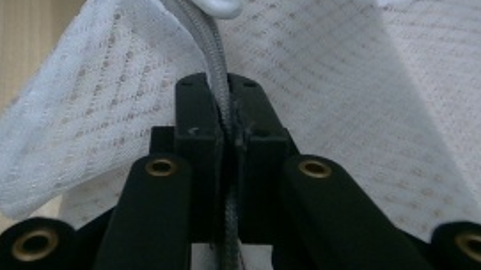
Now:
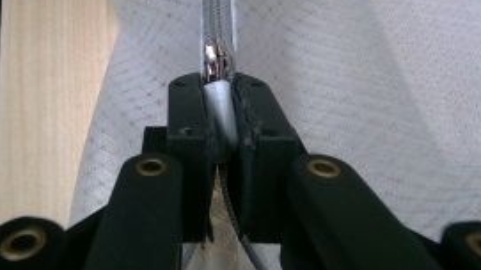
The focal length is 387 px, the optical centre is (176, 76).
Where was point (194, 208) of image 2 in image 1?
on the gripper
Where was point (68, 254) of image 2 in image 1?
on the gripper
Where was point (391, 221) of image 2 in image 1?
on the gripper
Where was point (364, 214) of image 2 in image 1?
on the gripper
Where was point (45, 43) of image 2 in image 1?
out of view
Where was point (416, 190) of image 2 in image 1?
out of view
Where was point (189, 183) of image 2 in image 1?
on the gripper
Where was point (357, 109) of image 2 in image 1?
hidden
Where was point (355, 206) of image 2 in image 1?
on the gripper
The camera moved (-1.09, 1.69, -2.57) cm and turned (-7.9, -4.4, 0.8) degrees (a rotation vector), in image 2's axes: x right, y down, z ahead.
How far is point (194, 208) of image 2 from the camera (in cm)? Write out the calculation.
Match in image 1: it moves with the camera, so can't triangulate
Depth by eye ≈ 7.5 cm
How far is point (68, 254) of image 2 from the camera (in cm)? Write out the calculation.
Match in image 1: it moves with the camera, so can't triangulate
Depth by eye ≈ 5.6 cm
